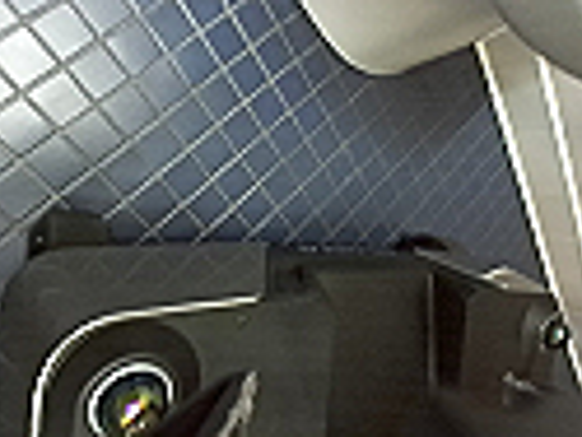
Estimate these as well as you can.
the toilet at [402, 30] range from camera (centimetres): 53.7
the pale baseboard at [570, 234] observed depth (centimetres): 94.5
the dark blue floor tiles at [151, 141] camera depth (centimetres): 52.8
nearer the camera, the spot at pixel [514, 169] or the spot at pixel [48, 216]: spot at pixel [48, 216]
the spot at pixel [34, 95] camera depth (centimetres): 45.7
